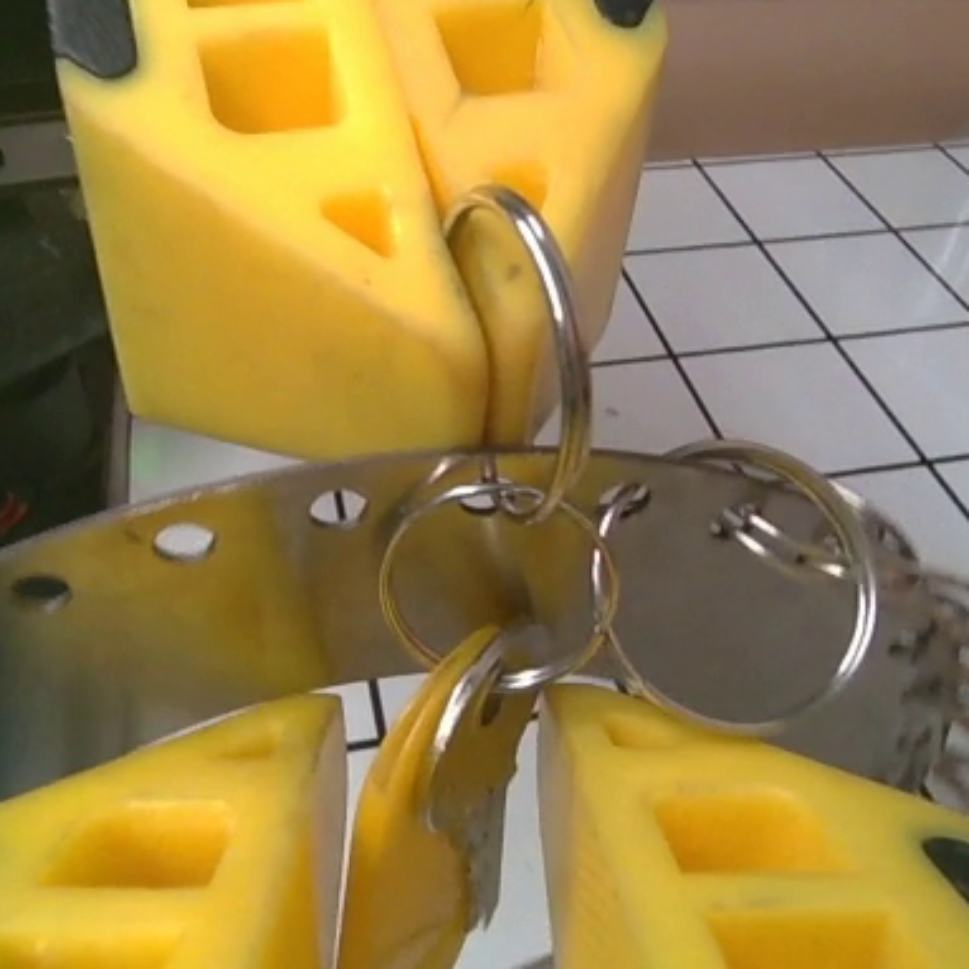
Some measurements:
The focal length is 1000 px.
Tell me the gap between the fingertips and the key @ <433, 843>.

1.1 cm

